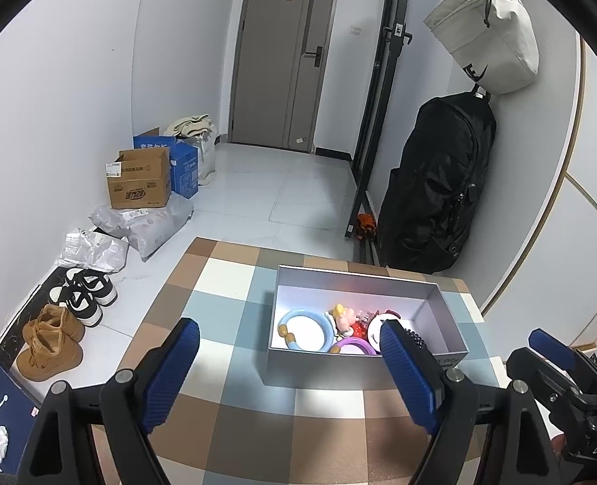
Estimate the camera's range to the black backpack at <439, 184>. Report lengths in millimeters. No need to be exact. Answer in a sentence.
The distance between the camera and the black backpack at <439, 184> comes out to 449 millimeters.
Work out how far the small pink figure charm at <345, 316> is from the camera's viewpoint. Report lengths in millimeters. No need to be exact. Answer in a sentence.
The camera is separated from the small pink figure charm at <345, 316> by 252 millimeters.
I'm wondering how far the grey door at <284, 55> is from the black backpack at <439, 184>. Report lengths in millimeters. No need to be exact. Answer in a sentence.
The straight-line distance between the black backpack at <439, 184> and the grey door at <284, 55> is 2185 millimeters.
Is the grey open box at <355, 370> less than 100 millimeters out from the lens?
no
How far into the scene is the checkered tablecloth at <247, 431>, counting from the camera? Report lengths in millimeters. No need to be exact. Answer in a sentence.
Seen from the camera, the checkered tablecloth at <247, 431> lies at a depth of 162 millimeters.
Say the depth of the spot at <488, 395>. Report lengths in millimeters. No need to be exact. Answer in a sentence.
In camera coordinates, the spot at <488, 395> has a depth of 56 millimeters.
